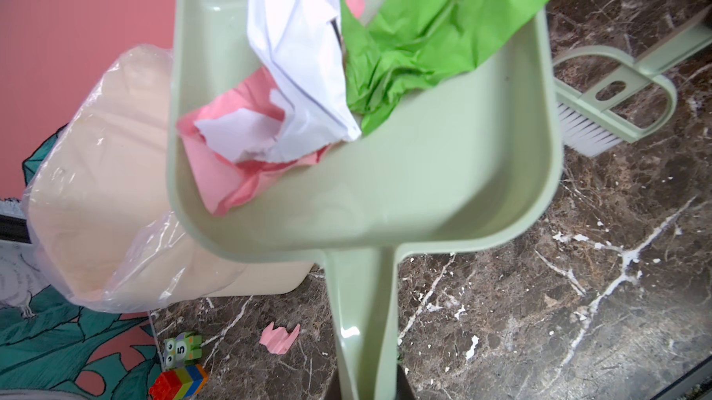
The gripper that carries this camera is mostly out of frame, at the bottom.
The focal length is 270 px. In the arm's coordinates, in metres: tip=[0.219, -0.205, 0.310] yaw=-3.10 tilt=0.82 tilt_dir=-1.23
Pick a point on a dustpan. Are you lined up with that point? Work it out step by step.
Dustpan: at (407, 195)
Spot straight below the gripper: (430, 333)
Error right in the picture: about 0.019 m (measured parallel to the ground, though from here the point appears left of the landing spot)
Error up in the picture: about 0.059 m
Picture right, in the arm's axes = (cos(yaw), sin(yaw)) = (cos(-3.10), sin(-3.10)) = (-0.999, -0.042)
Picture up, in the arm's axes = (-sin(yaw), cos(yaw)) = (0.042, -0.999)
Move = error right * picture right + error up * picture up = 0.019 * (-0.999, -0.042) + 0.059 * (0.042, -0.999) = (-0.017, -0.060) m
New position = tip + move = (0.219, -0.205) + (-0.017, -0.060) = (0.202, -0.265) m
Distance to move = sqrt((-0.017)^2 + (-0.060)^2) = 0.062 m
Lined up (within 0.02 m)? 0.062 >= 0.02, so no
